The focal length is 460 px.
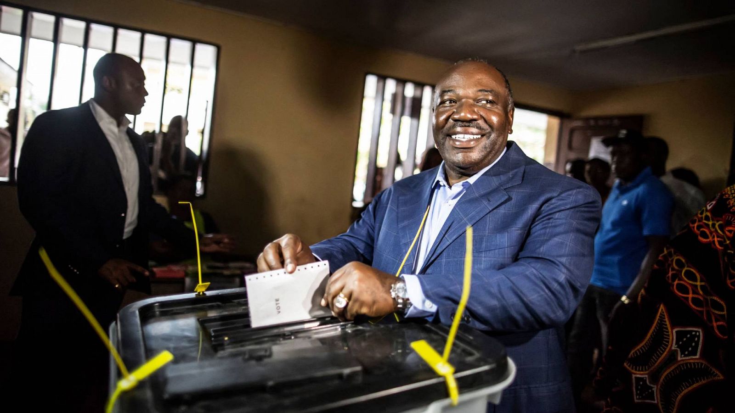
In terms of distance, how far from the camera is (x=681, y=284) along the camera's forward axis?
4.59 feet

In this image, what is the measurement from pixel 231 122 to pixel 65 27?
136cm

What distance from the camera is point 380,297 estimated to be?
0.83 metres

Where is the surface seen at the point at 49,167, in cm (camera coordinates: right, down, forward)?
(-131, -16, 188)

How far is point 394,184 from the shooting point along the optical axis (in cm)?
153

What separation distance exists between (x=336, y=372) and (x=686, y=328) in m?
1.25

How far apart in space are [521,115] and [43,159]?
17.9 feet

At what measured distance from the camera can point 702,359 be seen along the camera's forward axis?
1.31 meters

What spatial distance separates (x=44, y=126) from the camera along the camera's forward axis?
1931 millimetres

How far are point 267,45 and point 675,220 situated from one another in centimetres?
363

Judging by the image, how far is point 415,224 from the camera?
1305 mm

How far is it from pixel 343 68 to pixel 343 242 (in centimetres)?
331

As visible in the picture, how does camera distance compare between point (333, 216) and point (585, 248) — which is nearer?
point (585, 248)

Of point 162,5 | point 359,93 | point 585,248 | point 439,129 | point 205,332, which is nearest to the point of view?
point 205,332

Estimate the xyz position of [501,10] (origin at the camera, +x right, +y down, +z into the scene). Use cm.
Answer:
(97, -143, 332)

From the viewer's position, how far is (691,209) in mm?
3580

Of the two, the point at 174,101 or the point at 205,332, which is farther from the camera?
the point at 174,101

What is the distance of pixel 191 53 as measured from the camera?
3771 mm

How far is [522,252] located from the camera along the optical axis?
1097 mm

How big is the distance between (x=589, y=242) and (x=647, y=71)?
453cm

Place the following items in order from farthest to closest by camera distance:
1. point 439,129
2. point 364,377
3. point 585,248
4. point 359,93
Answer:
point 359,93 > point 439,129 > point 585,248 > point 364,377

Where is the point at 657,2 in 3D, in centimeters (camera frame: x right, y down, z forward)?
(192, -136, 302)

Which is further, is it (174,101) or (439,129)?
(174,101)
